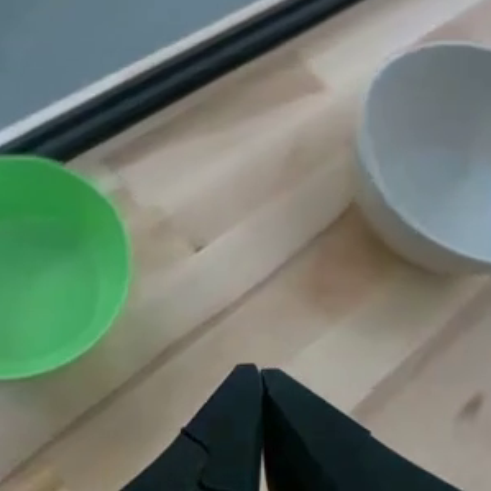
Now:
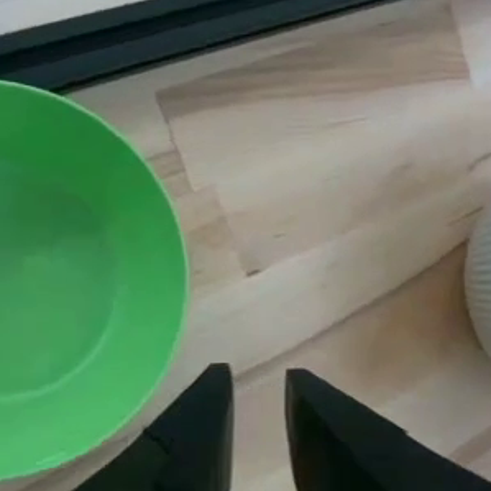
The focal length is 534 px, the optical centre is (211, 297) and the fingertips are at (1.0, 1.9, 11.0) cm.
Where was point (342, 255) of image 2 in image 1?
[265, 220]
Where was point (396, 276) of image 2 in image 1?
[315, 226]
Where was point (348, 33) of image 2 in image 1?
[227, 86]
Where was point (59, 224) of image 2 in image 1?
[56, 248]
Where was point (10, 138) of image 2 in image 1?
[18, 199]
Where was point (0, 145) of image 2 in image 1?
[13, 206]
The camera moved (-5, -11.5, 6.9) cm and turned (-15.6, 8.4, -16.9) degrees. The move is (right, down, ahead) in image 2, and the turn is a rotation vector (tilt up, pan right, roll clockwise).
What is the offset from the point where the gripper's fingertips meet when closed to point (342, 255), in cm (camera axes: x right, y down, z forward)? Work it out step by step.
In image 1: (265, 220)
Lens distortion: small
Without the rotation = (265, 220) rotated by (15.6, -8.4, 16.9) degrees = (232, 74)
Disparity in y = 74 - 255 = -181 px
Pixels from centre = 74 - 297 = -223 px
Depth = (focal length × move down - pixels from centre × move ahead) / disparity = (534 × (-11.5) - (-223) × 6.9) / (-181) = (-6141 - (-1538.7)) / (-181) = -4602.3 / (-181) = 25.4 cm
Right of the camera = (x - centre x) × depth / focal length = (342 - 211) × 25.4 / 534 = 6.2 cm
Down from the camera = (y - centre y) × depth / focal length = (255 - 297) × 25.4 / 534 = -2.0 cm
Offset = (right, down, depth) - fingertips = (6.2, -2.0, 25.4) - (1.0, 1.9, 11.0) = (5.2, -3.9, 14.4) cm
Would the fingertips close on that exact spot? no
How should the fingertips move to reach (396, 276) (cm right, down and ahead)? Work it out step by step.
In image 1: (315, 226)
Lens distortion: small
Without the rotation = (315, 226) rotated by (15.6, -8.4, 16.9) degrees = (279, 98)
Disparity in y = 98 - 276 = -178 px
Pixels from centre = 98 - 297 = -199 px
Depth = (focal length × move down - pixels from centre × move ahead) / disparity = (534 × (-11.5) - (-199) × 6.9) / (-178) = (-6141 - (-1373.1)) / (-178) = -4767.9 / (-178) = 26.8 cm
Right of the camera = (x - centre x) × depth / focal length = (396 - 211) × 26.8 / 534 = 9.3 cm
Down from the camera = (y - centre y) × depth / focal length = (276 - 297) × 26.8 / 534 = -1.1 cm
Offset = (right, down, depth) - fingertips = (9.3, -1.1, 26.8) - (1.0, 1.9, 11.0) = (8.3, -3.0, 15.8) cm
Would the fingertips close on that exact spot? no
